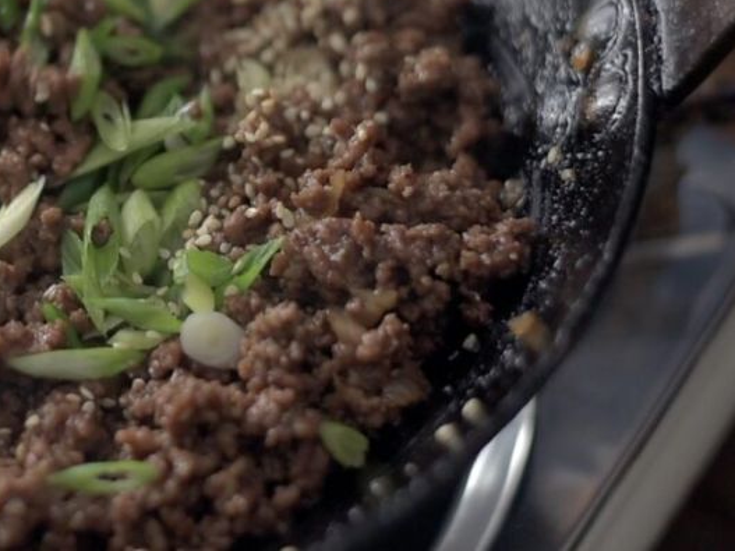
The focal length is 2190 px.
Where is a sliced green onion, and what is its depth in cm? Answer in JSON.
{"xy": [77, 364], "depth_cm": 41.4}
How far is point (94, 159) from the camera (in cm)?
44.4
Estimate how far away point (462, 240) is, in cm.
42.3
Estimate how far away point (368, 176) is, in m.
0.43
